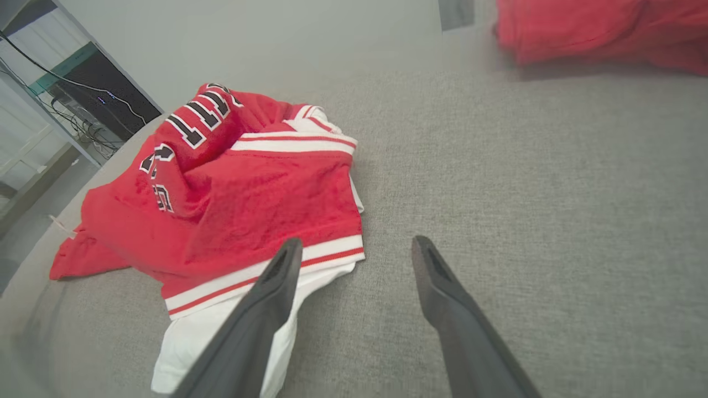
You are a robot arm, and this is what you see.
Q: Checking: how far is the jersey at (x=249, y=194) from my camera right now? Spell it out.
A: sixteen centimetres
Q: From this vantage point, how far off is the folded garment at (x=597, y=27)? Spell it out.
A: sixteen centimetres
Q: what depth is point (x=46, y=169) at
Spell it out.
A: one hundred fifty-six centimetres
